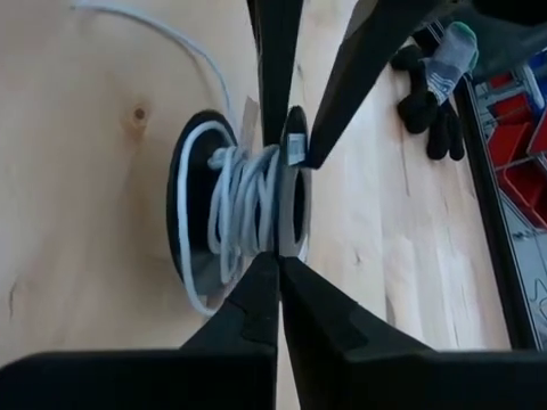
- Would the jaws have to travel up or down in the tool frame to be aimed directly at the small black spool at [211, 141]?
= up
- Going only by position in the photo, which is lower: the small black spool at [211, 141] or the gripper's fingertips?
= the gripper's fingertips
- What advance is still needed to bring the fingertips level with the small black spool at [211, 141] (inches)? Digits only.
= 1.1
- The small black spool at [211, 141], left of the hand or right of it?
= left
